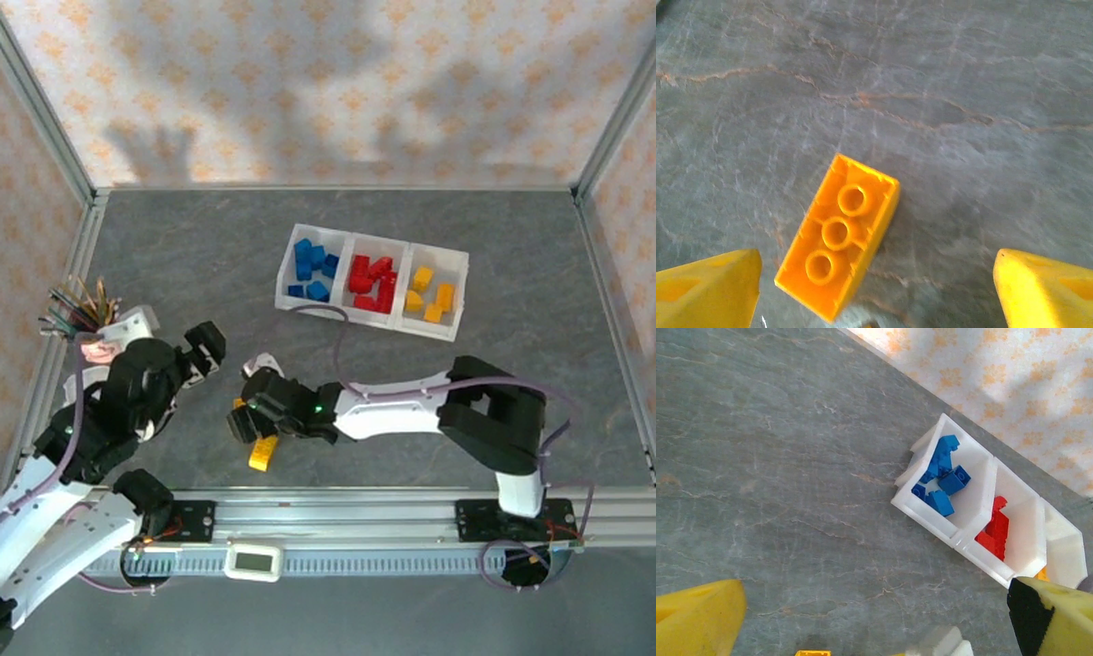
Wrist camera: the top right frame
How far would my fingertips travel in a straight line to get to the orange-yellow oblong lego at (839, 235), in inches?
1.3 inches.

